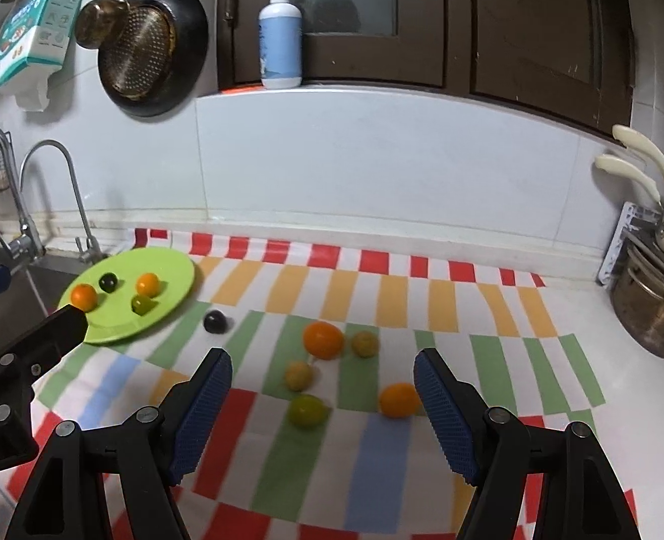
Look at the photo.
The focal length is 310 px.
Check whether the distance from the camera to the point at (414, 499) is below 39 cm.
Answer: Yes.
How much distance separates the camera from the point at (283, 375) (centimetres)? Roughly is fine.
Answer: 29
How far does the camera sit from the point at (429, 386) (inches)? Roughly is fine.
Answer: 4
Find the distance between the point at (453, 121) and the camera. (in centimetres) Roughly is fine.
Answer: 36
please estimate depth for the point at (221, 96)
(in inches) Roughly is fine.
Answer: 15
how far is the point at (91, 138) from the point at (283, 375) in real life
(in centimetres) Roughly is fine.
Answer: 57
